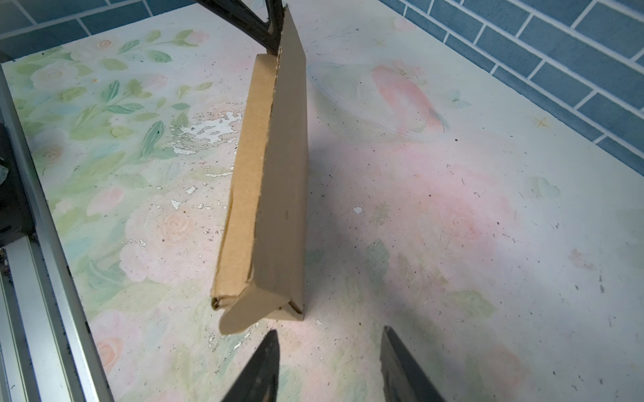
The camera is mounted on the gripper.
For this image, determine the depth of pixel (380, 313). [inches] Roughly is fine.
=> ~10 inches
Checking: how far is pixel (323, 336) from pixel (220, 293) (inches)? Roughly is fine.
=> ~7 inches
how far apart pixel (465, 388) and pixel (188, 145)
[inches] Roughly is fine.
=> ~17 inches
